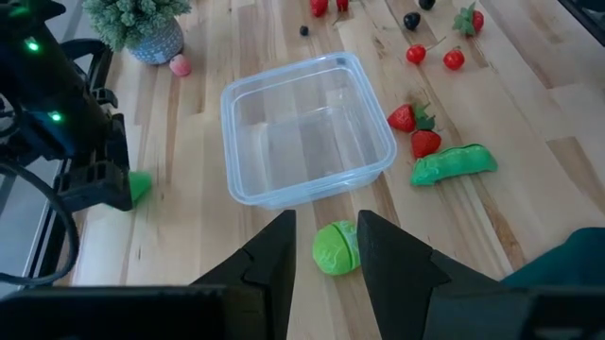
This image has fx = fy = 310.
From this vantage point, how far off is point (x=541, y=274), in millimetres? about 268 mm
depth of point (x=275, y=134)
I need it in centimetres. about 41.8 cm
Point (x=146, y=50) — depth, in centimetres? about 49.2 cm
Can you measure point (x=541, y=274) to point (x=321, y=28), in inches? about 17.9 in
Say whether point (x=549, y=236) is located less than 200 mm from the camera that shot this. nope
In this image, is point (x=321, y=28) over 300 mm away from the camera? yep
